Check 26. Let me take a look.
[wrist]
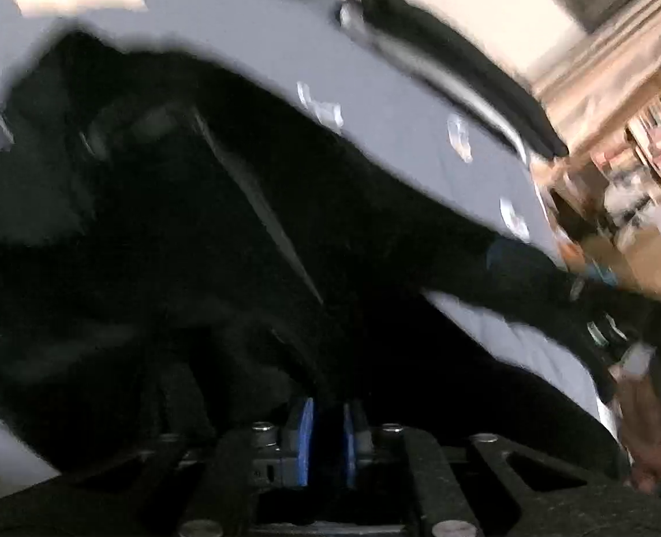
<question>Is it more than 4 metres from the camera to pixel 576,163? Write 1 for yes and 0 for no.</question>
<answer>0</answer>
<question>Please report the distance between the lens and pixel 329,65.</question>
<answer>around 0.67 metres</answer>
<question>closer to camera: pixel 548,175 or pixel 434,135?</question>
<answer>pixel 434,135</answer>
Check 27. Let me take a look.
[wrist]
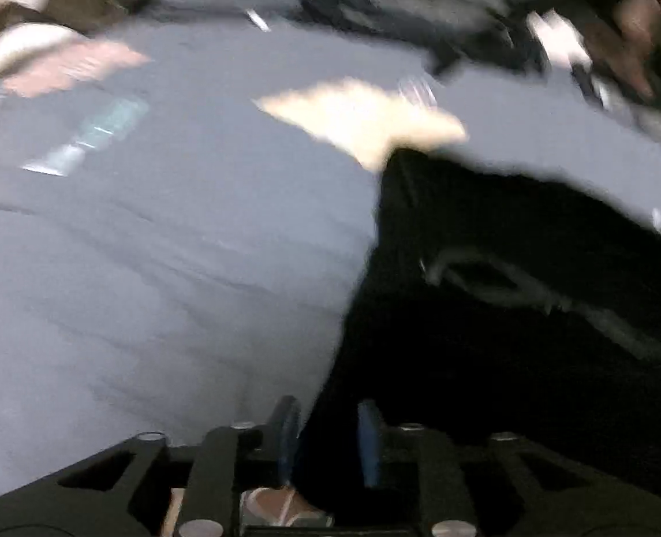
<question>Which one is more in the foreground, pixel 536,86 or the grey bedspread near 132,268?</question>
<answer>the grey bedspread near 132,268</answer>
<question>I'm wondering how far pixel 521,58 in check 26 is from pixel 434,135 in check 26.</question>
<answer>around 1.35 metres</answer>
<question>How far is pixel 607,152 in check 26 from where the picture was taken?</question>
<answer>around 1.65 metres</answer>
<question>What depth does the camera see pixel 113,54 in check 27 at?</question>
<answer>around 0.63 metres</answer>
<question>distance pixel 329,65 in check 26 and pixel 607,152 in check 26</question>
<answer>around 1.62 metres</answer>
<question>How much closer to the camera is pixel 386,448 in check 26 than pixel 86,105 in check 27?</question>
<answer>0.38 metres</answer>
